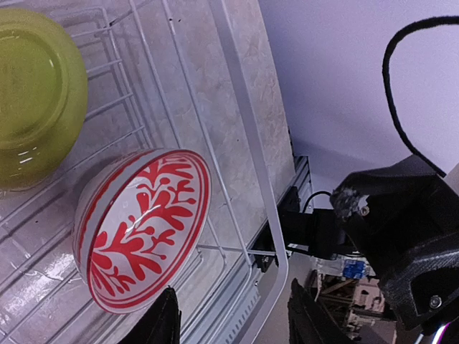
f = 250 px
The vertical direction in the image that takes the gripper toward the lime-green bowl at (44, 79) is up.
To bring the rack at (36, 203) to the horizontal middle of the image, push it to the right.
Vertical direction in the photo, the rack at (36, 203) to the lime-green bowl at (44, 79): up.
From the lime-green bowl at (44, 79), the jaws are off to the right as seen in the photo.
